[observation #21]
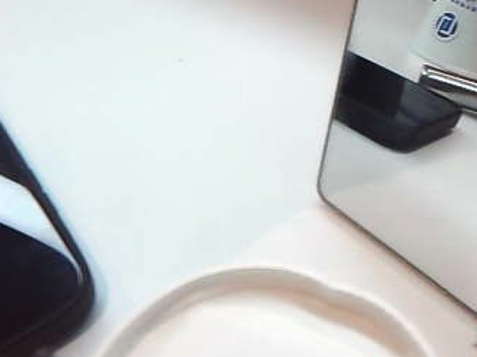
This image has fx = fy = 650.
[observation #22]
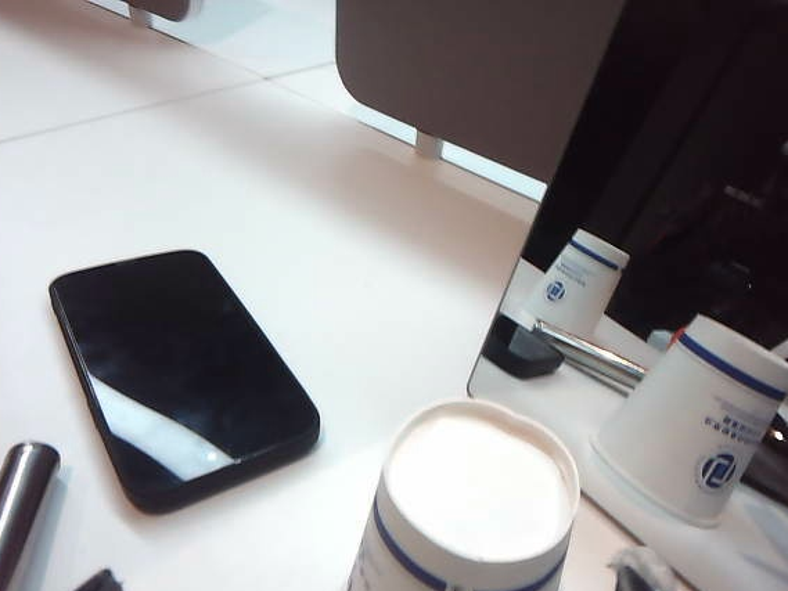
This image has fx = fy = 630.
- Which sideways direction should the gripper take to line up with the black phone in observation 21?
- right
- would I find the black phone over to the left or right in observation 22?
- left
